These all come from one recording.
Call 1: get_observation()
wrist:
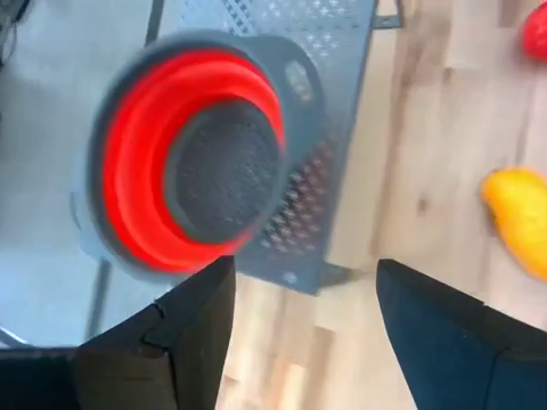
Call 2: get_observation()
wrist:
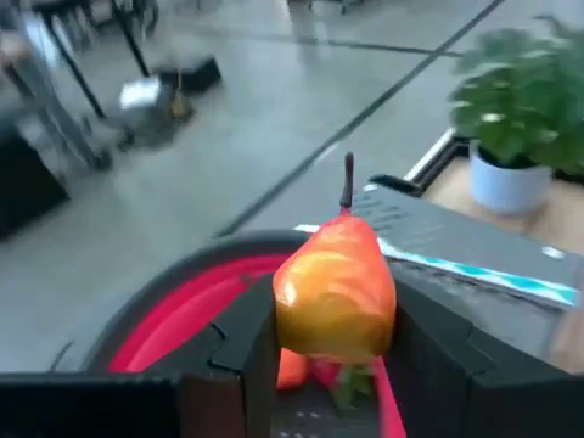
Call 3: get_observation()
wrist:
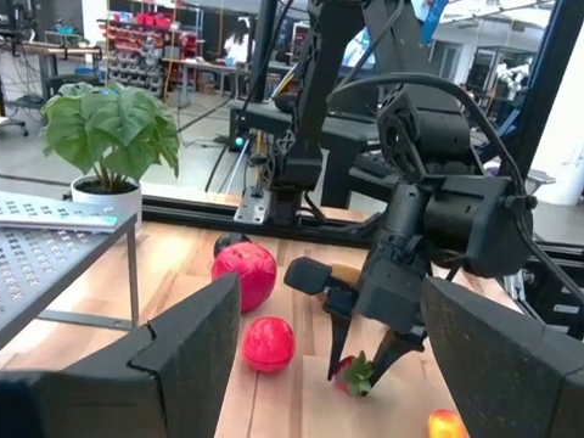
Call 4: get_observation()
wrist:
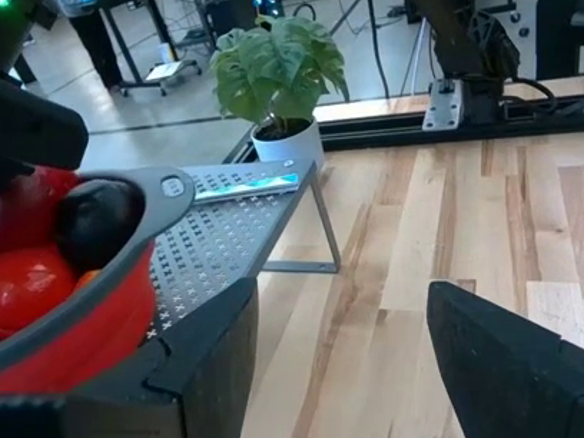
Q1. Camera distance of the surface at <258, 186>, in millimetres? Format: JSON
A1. {"value_mm": 405}

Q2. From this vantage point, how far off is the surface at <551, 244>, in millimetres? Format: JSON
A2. {"value_mm": 453}

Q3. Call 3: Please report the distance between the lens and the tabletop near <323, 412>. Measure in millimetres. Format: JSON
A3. {"value_mm": 358}

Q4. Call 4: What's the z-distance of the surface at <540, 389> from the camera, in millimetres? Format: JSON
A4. {"value_mm": 64}

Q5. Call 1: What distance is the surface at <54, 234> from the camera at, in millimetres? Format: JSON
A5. {"value_mm": 1971}

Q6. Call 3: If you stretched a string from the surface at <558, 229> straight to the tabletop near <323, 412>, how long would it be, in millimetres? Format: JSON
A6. {"value_mm": 3909}

